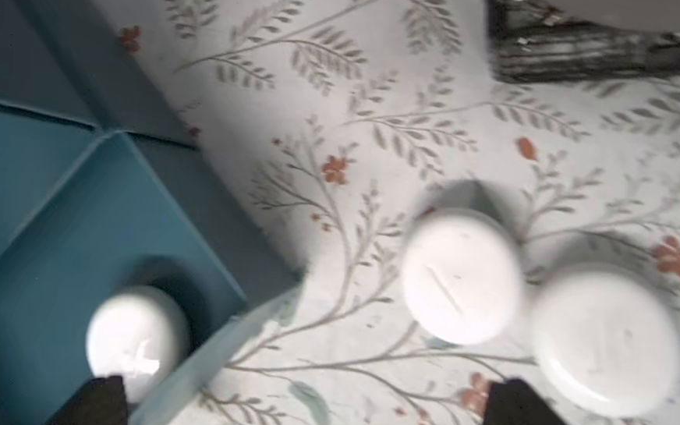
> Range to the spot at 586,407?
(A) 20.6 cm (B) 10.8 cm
(A)
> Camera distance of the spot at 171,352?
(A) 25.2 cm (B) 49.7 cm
(A)
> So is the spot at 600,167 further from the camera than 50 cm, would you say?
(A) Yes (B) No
(B)
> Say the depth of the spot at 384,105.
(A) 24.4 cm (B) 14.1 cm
(A)
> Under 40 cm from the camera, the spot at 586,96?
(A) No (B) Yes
(B)
